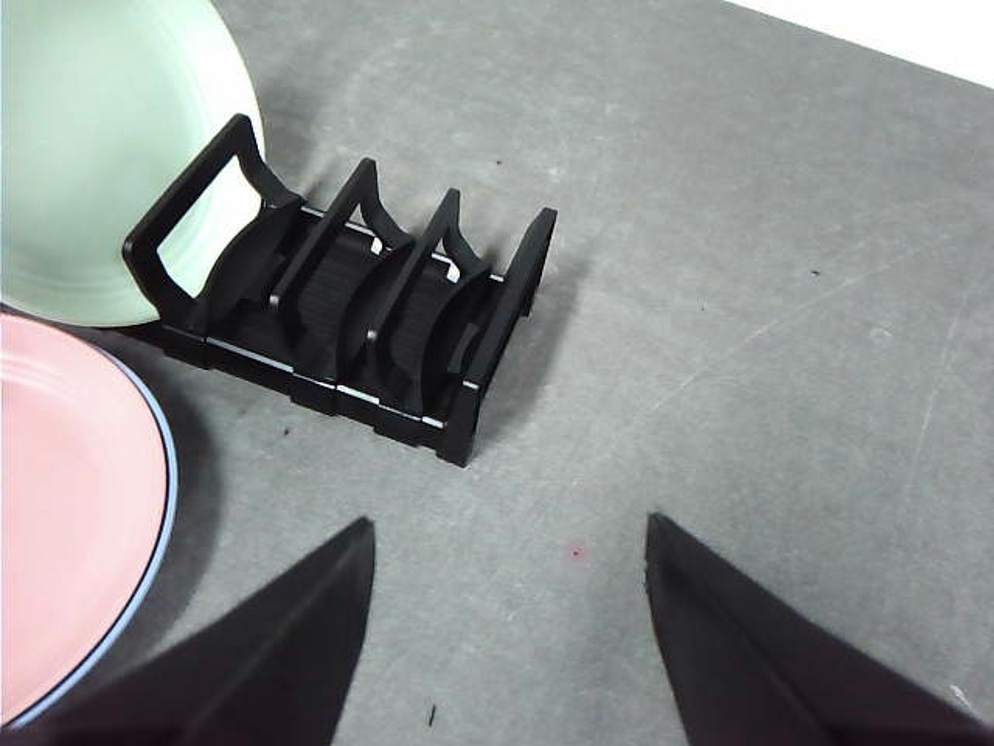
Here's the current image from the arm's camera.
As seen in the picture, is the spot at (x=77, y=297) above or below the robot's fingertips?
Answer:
above
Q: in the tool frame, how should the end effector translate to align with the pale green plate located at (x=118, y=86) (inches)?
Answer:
left: 8.0 inches, up: 3.1 inches
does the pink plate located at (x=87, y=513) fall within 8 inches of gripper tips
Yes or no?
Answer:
no
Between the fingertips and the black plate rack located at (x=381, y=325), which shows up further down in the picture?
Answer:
the fingertips
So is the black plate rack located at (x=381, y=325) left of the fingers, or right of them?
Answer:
left
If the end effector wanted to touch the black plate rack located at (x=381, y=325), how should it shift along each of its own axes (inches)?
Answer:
left: 2.3 inches, down: 0.8 inches, forward: 7.6 inches
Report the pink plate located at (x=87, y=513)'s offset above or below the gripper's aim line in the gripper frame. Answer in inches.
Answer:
down: 4.1 inches
